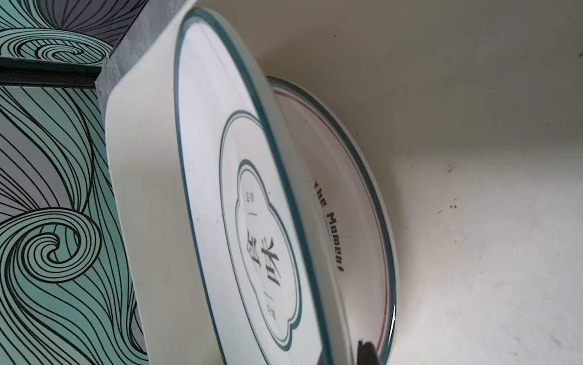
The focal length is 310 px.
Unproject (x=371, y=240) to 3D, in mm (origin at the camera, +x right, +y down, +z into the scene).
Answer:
(42, 28, 157)

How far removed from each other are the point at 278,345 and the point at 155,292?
0.494 ft

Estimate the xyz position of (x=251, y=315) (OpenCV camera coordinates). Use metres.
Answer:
(-0.021, 0.074, 0.193)

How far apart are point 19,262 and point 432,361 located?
0.636 m

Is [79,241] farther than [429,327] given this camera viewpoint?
Yes

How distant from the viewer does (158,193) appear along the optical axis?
278mm

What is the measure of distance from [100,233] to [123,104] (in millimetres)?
467

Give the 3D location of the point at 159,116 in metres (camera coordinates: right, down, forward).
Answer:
(-0.093, -0.046, 0.251)

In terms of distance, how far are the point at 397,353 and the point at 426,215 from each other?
0.080 m

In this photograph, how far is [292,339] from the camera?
14.4 cm

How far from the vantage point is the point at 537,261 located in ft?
0.345

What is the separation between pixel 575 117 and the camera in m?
0.090

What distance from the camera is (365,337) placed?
0.168 metres

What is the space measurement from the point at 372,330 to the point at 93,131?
0.630 meters

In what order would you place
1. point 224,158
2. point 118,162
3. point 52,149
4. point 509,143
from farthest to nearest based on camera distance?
point 52,149
point 118,162
point 224,158
point 509,143

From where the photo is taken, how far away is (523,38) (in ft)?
0.323

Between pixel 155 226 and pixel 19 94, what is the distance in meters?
0.466

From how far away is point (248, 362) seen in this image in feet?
0.655

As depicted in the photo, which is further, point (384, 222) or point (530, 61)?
point (384, 222)

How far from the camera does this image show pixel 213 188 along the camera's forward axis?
203 mm

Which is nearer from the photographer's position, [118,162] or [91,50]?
[118,162]

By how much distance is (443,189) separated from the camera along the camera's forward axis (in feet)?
0.429

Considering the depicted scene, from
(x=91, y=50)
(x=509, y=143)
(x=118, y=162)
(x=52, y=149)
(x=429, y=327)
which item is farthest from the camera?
(x=52, y=149)
